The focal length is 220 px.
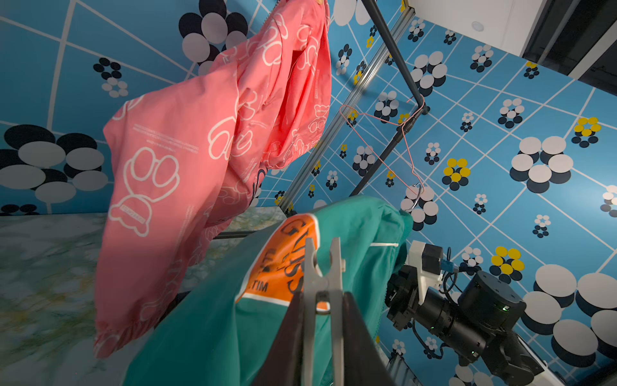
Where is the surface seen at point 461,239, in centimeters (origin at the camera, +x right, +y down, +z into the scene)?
(45.4, 17.4, 68.9)

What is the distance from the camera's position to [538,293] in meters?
0.584

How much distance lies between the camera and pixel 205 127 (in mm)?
225

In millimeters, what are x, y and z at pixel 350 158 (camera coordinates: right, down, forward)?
(136, -95, 932)

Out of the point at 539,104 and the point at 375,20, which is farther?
the point at 539,104

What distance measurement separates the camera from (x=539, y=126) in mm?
602

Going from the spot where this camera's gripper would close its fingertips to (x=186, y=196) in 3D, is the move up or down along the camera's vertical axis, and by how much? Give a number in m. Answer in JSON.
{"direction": "up", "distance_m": 0.035}

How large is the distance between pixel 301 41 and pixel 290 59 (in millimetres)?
26

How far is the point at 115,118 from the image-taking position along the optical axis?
21.9cm

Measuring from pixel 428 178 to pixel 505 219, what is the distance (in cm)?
23.5

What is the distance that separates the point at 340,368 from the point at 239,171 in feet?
0.958

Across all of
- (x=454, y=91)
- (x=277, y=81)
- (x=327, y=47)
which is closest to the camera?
(x=277, y=81)

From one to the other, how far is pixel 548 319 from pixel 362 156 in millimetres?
698

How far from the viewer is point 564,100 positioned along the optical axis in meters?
0.575

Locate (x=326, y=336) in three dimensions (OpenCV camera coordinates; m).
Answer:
(0.003, 0.046, 0.068)

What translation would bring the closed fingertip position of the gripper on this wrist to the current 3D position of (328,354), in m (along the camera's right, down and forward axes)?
(0.003, -0.004, -0.033)

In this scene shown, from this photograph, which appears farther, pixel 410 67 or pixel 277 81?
pixel 410 67

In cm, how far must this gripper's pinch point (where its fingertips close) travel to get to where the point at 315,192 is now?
92.6

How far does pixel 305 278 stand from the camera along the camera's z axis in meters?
0.086

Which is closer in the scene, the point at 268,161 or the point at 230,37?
the point at 268,161

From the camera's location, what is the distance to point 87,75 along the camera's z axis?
39.2 cm

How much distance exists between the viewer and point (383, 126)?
0.863 metres

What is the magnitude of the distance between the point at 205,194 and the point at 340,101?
2.531ft

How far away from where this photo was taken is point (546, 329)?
57.0cm

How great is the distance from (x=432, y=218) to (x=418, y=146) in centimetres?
24.4

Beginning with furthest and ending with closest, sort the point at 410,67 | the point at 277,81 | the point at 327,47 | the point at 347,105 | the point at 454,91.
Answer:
the point at 347,105 → the point at 410,67 → the point at 454,91 → the point at 327,47 → the point at 277,81

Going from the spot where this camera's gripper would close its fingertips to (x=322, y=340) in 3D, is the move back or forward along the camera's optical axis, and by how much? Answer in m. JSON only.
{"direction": "back", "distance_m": 0.028}
